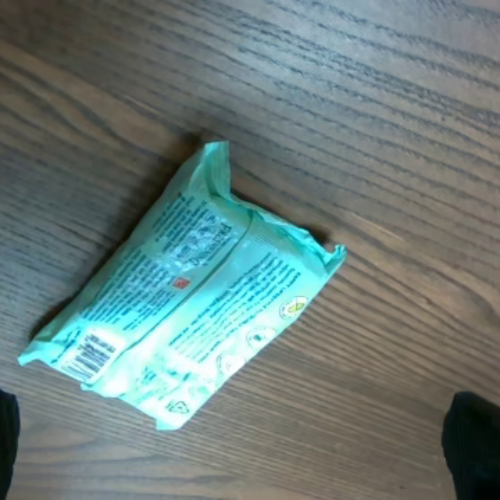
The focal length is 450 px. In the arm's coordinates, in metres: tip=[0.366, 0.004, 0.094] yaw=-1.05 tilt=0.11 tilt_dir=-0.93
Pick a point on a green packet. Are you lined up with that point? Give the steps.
Green packet: pixel (217, 271)
Spot straight below the gripper: (201, 258)
Offset right in the picture ≈ 0.006 m
Offset up in the picture ≈ -0.006 m
Picture right, in the arm's axes = (cos(yaw), sin(yaw)) = (cos(-1.05), sin(-1.05)) = (0.498, -0.867)
Picture up, in the arm's axes = (-sin(yaw), cos(yaw)) = (0.867, 0.498)
Move = offset right × picture right + offset up × picture up = 0.006 × (0.498, -0.867) + (-0.006) × (0.867, 0.498) = (-0.002, -0.008) m
Goal = tip + move = (0.366, 0.004) + (-0.002, -0.008) = (0.364, -0.004) m
Length of the move = √((-0.002)² + (-0.008)²) = 0.008 m
Lined up (within 0.02 m)? 0.008 < 0.02, so yes
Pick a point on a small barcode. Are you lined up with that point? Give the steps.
Small barcode: pixel (96, 352)
Spot straight below the gripper: (201, 258)
Offset right in the picture ≈ -0.044 m
Offset up in the picture ≈ -0.046 m
Picture right, in the arm's axes = (cos(yaw), sin(yaw)) = (cos(-1.05), sin(-1.05)) = (0.498, -0.867)
Picture up, in the arm's axes = (-sin(yaw), cos(yaw)) = (0.867, 0.498)
Move = offset right × picture right + offset up × picture up = -0.044 × (0.498, -0.867) + (-0.046) × (0.867, 0.498) = (-0.062, 0.015) m
Goal = tip + move = (0.366, 0.004) + (-0.062, 0.015) = (0.304, 0.019) m
Length of the move = √((-0.062)² + 0.015²) = 0.064 m
Lined up (within 0.02 m)? 0.064 ≥ 0.02, so no
